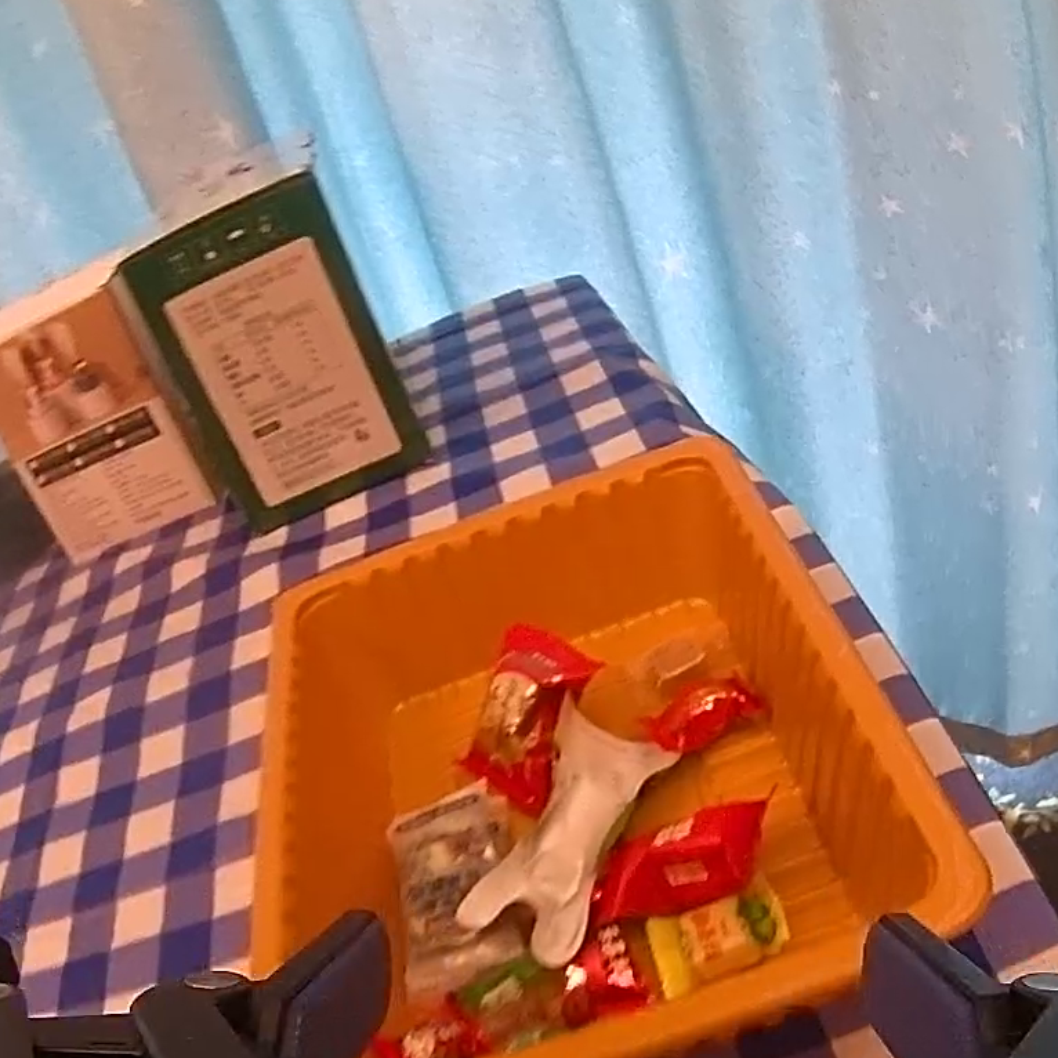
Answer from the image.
Which would less easily pass through a narrow gap, the green box at (x=250, y=304) or the red candy packet at (x=687, y=865)?
(A) the green box (B) the red candy packet

A

In standard image coordinates, is the x value of the green box at (x=250, y=304) greater than half the image width?
(A) yes (B) no

B

Would a computed width ratio of the green box at (x=250, y=304) over the red candy packet at (x=687, y=865) below one be a mistake?
(A) no (B) yes

B

To get the green box at (x=250, y=304) more centred, should the arm rotate the camera a bit right?
(A) no (B) yes

A

